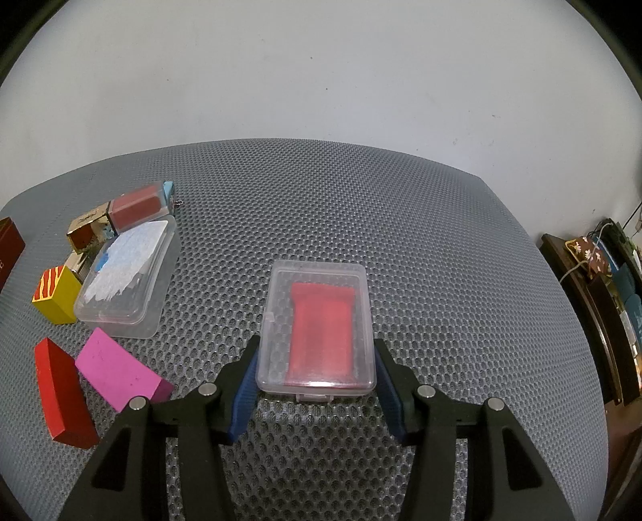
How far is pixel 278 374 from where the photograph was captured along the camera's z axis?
98 mm

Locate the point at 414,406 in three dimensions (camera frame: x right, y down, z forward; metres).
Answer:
(0.033, 0.047, 0.071)

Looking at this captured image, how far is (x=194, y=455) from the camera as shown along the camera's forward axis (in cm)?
4.5

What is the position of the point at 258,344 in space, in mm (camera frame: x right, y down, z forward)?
(-28, 35, 109)

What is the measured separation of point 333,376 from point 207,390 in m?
0.052

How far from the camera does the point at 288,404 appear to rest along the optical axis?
0.405 feet

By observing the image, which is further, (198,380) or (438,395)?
(198,380)

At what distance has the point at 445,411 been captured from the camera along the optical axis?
0.063 metres

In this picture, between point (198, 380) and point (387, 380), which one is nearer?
point (387, 380)

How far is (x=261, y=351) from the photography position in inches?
4.08

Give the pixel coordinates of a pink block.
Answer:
(120, 371)

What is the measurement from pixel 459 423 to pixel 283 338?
8.2cm

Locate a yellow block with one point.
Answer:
[58, 295]

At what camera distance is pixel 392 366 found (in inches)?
3.66

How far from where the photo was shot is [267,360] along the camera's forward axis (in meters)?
0.101

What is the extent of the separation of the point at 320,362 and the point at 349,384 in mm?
16

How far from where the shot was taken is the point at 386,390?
8.7cm

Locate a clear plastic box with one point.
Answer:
[319, 333]

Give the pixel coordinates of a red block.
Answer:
[62, 395]

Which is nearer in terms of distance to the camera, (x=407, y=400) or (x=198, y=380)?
(x=407, y=400)

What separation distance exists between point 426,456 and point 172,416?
3.07 inches
